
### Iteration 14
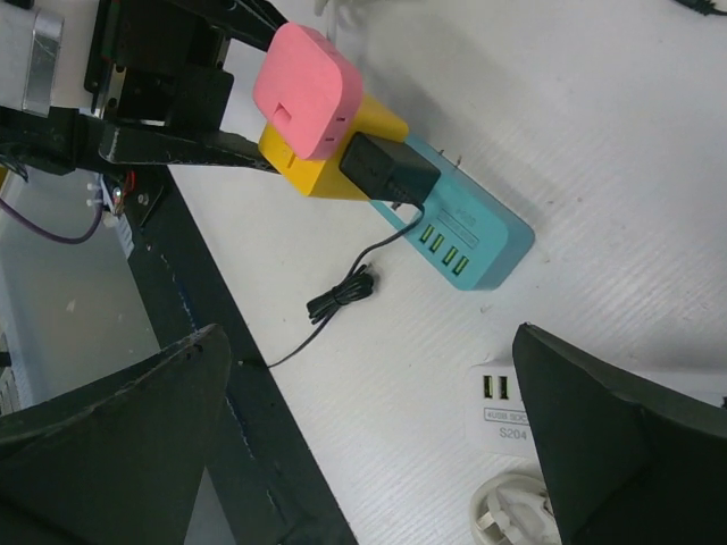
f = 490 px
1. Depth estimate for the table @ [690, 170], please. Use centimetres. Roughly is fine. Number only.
24
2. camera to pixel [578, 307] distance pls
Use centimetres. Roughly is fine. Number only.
27

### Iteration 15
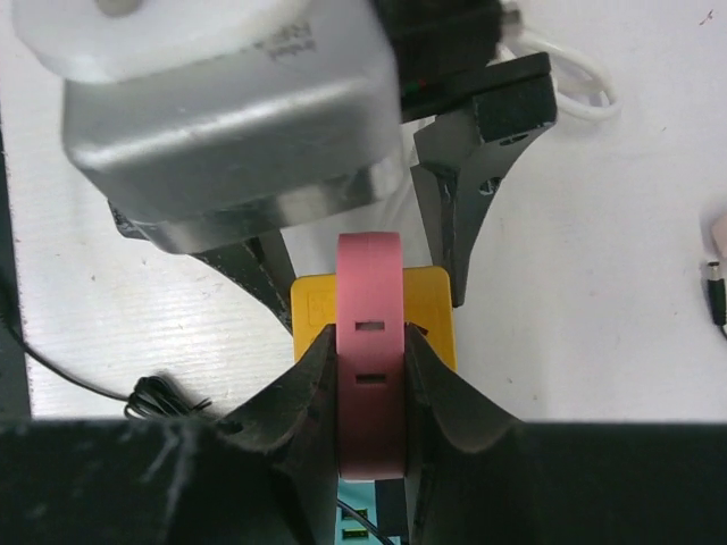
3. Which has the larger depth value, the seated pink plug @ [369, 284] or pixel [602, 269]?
pixel [602, 269]
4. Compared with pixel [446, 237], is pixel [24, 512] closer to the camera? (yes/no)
yes
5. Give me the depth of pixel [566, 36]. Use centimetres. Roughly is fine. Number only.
27
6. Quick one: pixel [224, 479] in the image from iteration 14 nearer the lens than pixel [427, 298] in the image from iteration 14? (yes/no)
no
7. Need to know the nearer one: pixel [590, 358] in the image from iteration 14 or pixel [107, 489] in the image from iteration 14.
pixel [107, 489] in the image from iteration 14
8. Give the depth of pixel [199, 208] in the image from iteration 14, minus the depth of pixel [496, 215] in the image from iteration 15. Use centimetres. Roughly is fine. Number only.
24
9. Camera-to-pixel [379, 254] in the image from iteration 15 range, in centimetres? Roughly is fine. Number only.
12
